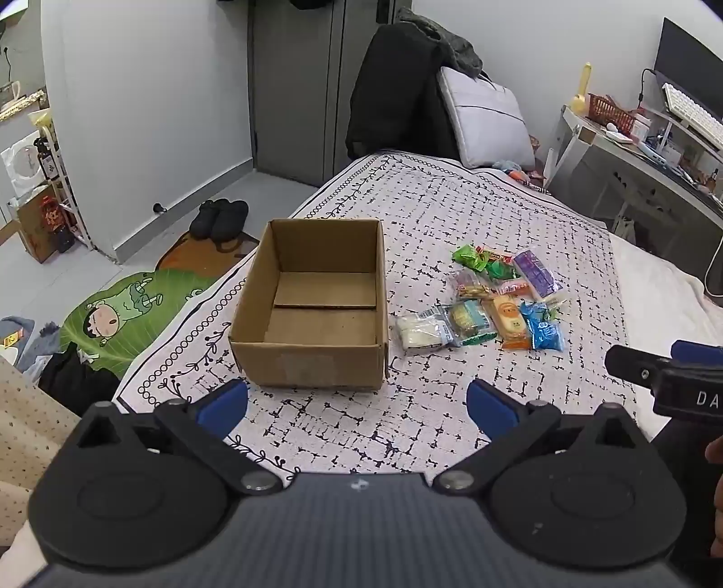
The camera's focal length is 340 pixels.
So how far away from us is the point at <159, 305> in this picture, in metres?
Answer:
1.001 metres.
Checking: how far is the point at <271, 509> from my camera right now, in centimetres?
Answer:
5.1 centimetres.
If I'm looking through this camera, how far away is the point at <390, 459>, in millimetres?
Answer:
315 millimetres.
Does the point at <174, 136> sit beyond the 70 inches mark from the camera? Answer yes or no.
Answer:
No.
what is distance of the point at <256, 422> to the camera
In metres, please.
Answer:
0.344 metres.
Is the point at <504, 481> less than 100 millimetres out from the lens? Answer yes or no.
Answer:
Yes.
